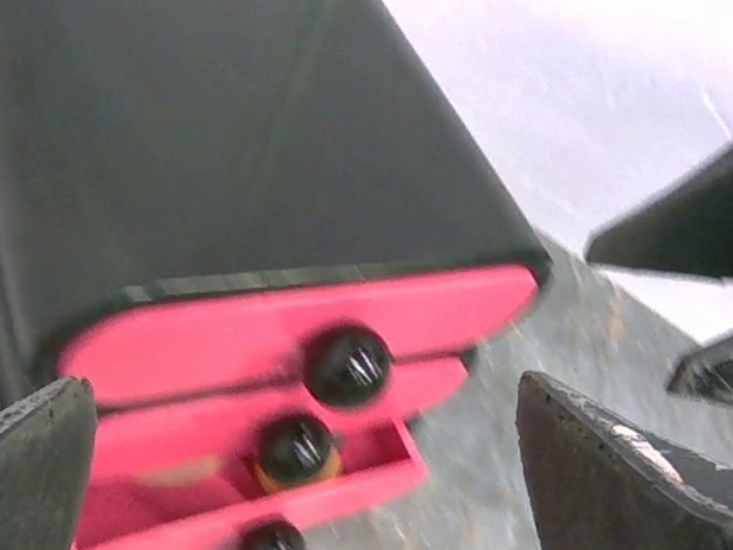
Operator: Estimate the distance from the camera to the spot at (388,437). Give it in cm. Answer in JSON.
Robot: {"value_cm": 36.2}
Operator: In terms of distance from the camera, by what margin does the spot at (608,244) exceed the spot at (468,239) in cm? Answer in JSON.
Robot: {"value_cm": 5.8}
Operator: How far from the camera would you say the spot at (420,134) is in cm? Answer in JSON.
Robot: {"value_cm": 28.8}
